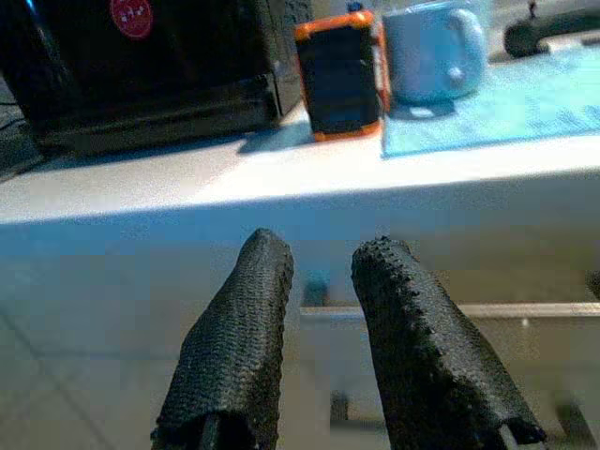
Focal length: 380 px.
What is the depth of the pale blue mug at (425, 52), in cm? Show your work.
True size ≈ 7.2 cm
Edge pixels: (387, 57), (484, 46)
Apparent size = √((484 − 387)² + (57 − 46)²) = 98 px
Depth = focal length × true size ÷ apparent size = 380 × 7.2 ÷ 98 = 27.9 cm
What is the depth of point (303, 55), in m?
0.269
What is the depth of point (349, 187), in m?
0.218
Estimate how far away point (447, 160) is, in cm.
22.0
